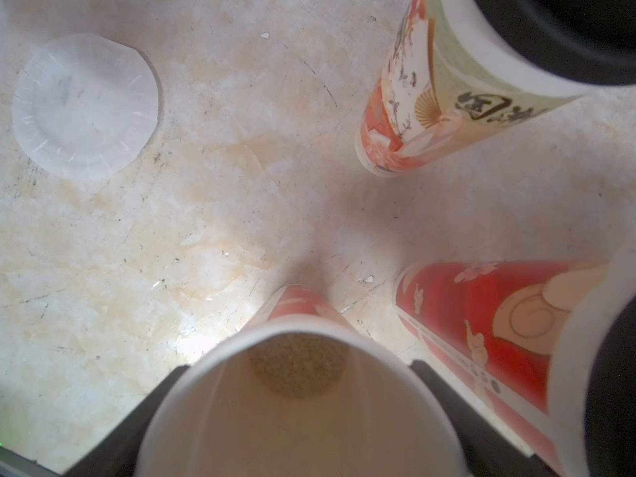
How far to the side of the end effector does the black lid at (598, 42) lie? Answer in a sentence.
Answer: I need to move sideways to line up with the black lid at (598, 42), and the move is 7.4cm right.
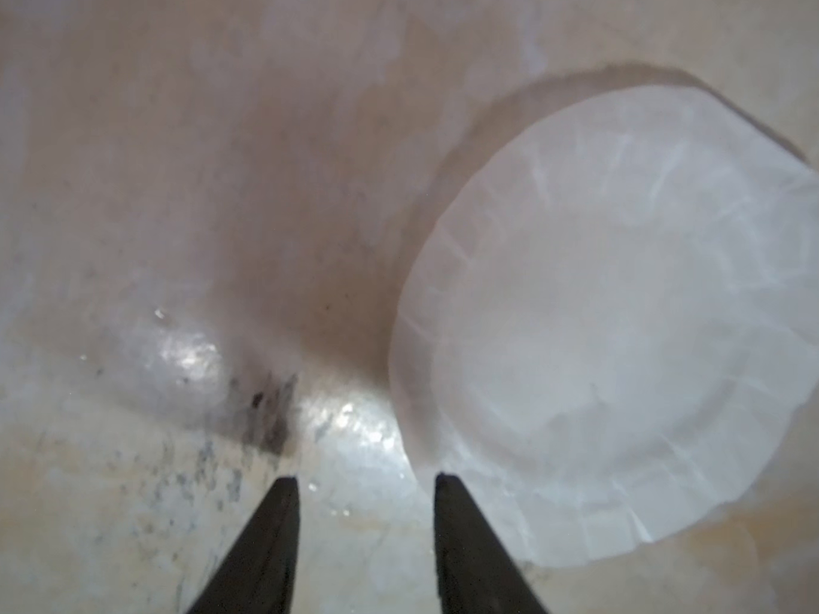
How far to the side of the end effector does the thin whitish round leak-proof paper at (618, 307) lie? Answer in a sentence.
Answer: I need to move sideways to line up with the thin whitish round leak-proof paper at (618, 307), and the move is 6.6cm right.
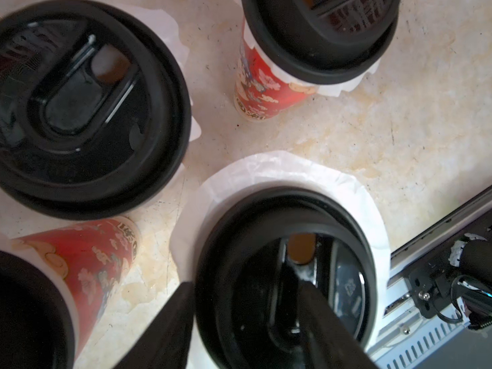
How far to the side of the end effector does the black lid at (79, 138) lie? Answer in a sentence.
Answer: I need to move sideways to line up with the black lid at (79, 138), and the move is 6.4cm left.
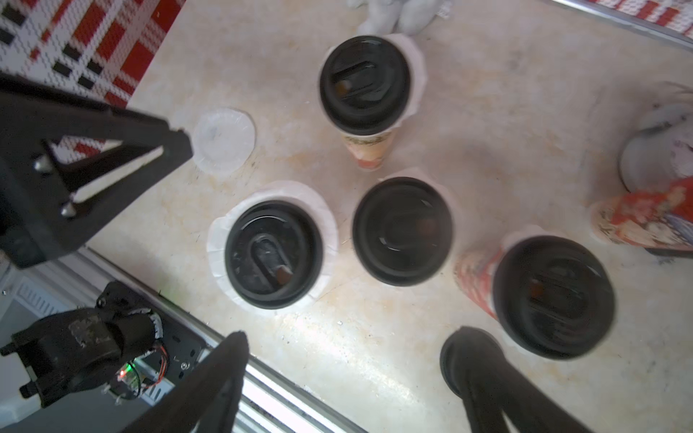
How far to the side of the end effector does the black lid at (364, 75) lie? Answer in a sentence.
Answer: I need to move sideways to line up with the black lid at (364, 75), and the move is 1.2cm right.
